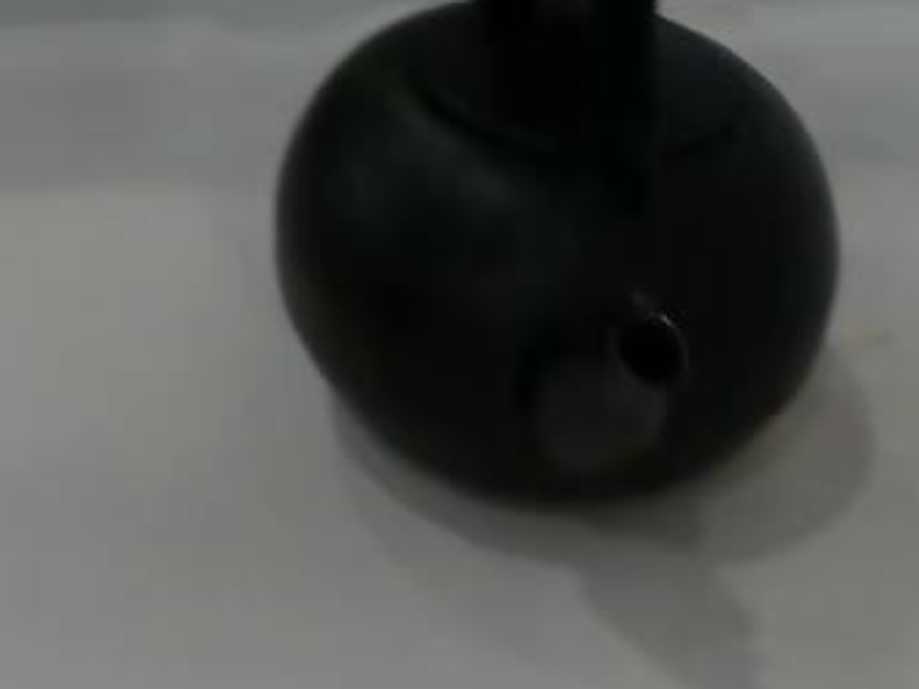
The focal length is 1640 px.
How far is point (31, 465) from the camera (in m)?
0.381
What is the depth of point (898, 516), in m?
0.409
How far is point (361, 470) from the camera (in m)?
0.395
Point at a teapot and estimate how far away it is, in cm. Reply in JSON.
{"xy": [557, 226], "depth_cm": 33.7}
